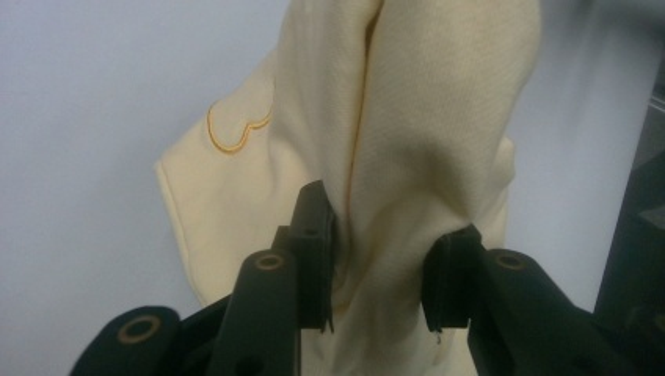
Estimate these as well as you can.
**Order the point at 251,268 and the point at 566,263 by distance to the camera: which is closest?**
the point at 251,268

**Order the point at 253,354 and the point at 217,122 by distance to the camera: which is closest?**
the point at 253,354

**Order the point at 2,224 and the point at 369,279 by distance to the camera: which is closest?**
the point at 369,279

